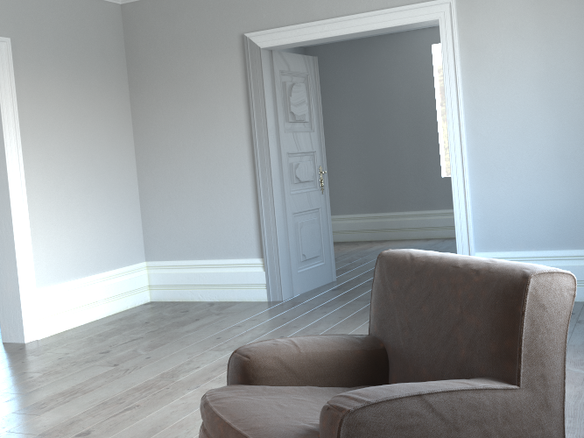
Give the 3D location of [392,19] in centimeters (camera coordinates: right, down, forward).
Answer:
(75, -148, 576)

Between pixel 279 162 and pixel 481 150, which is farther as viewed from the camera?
pixel 279 162

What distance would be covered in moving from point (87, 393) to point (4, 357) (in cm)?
131

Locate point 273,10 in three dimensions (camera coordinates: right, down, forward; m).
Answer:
(-0.15, -1.67, 6.18)

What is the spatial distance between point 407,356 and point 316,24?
4013 millimetres

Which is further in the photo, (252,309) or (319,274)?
(319,274)

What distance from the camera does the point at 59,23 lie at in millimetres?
6068

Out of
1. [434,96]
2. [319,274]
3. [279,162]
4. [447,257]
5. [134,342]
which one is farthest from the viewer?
[434,96]

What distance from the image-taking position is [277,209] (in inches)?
251

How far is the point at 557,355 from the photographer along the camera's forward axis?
2102 mm

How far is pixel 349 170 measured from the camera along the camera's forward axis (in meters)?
10.3

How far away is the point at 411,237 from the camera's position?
10036 mm

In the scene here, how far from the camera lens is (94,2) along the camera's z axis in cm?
647

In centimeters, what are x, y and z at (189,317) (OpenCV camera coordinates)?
(-80, 76, 603)

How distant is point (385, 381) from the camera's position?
262 centimetres

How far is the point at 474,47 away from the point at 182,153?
8.54 feet

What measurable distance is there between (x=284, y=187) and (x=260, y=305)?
1004 mm

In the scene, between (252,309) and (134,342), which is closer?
(134,342)

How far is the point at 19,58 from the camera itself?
5.66 m

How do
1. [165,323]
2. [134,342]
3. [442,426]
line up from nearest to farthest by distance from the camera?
[442,426]
[134,342]
[165,323]

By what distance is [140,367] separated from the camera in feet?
15.1

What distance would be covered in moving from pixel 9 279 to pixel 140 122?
1.93m

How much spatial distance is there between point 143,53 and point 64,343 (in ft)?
8.79
